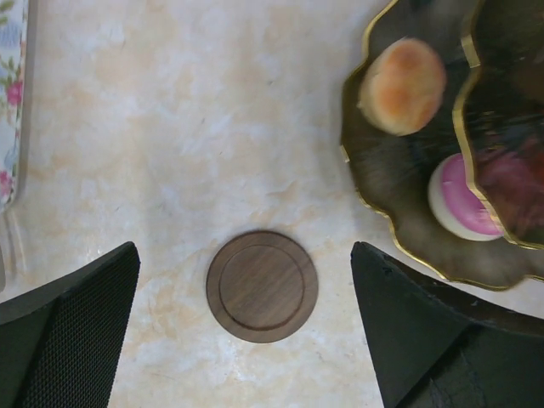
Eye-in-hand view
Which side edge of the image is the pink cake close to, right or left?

Right.

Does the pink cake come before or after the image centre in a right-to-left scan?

Before.

